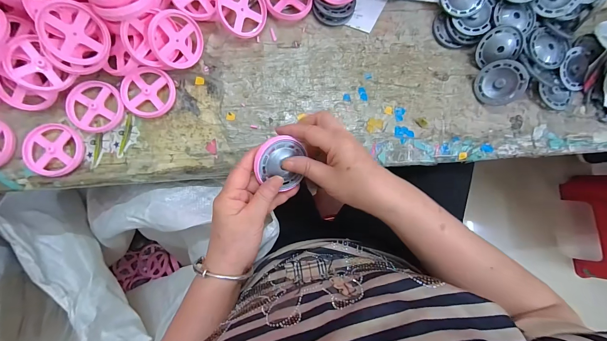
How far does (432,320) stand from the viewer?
0.21 metres

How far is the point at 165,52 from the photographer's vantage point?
1.108ft

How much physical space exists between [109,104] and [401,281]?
40.0 cm

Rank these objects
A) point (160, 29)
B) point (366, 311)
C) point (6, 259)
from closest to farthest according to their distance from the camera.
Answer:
1. point (366, 311)
2. point (160, 29)
3. point (6, 259)

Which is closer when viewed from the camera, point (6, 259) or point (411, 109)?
point (411, 109)

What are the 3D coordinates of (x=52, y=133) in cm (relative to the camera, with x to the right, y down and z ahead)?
(-31.8, -4.7, 34.9)

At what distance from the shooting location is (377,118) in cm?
37.9

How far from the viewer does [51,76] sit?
13.07 inches

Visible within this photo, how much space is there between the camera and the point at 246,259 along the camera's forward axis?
291 mm

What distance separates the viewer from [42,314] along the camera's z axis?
0.59 m

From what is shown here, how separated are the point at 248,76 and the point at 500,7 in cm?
35.2

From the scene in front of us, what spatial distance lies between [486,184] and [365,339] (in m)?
1.28

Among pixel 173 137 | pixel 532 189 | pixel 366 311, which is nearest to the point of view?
pixel 366 311

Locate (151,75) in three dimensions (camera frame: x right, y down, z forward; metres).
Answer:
(-0.203, -0.127, 0.369)

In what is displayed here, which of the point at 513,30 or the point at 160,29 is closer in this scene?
the point at 160,29

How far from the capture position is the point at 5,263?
48.0 cm

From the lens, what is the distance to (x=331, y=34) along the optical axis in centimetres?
38.6

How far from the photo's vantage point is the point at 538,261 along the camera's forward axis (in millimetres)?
1128

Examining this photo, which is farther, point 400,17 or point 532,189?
point 532,189

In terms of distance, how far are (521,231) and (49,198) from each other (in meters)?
1.54

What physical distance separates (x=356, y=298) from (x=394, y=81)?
29.2 centimetres

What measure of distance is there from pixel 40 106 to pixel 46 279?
28.5 centimetres

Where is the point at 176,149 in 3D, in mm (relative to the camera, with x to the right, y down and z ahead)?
(-166, -27, 361)
